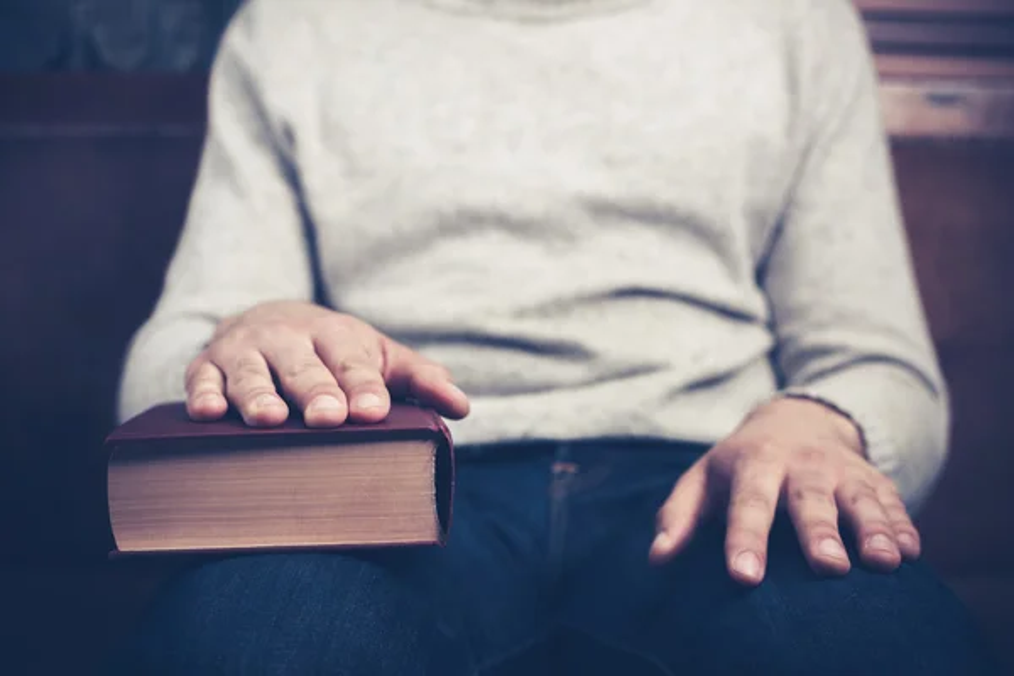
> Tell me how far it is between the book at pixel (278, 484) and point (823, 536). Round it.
25 centimetres
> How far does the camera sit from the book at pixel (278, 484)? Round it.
51 centimetres
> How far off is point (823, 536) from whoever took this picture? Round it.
53 centimetres
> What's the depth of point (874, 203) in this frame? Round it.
76 centimetres
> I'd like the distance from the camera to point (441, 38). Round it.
77 centimetres
